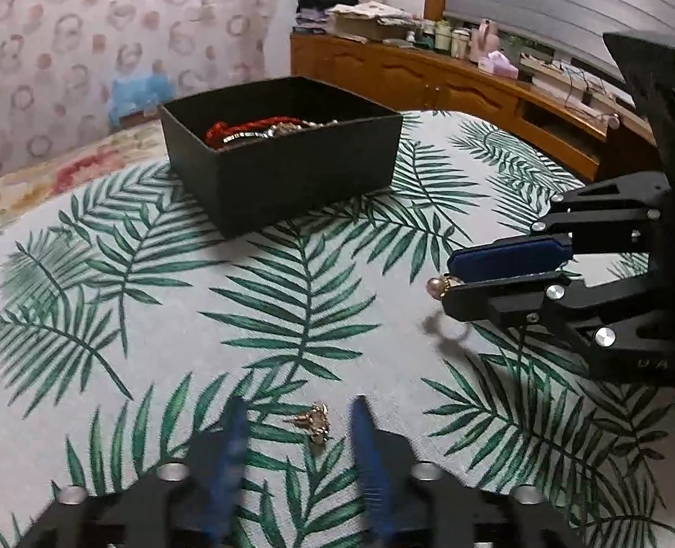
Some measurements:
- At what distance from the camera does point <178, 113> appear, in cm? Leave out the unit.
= 22.8
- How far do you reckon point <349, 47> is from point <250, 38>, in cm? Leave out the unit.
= 62.0
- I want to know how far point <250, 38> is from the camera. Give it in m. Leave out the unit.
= 1.704
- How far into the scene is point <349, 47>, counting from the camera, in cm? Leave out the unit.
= 157.7
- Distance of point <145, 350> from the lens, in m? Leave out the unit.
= 0.135
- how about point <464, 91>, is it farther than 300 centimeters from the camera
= no
